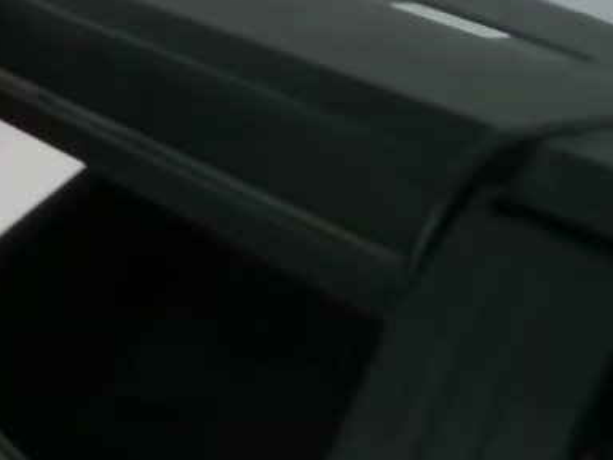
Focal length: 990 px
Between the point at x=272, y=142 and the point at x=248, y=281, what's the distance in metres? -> I'd say 0.293 metres.
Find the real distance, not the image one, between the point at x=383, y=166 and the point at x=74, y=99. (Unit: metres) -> It comes to 0.066 metres.
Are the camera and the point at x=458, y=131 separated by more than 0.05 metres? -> yes
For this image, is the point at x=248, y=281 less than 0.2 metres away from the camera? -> no
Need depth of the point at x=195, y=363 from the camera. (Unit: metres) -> I'd say 0.407 metres.
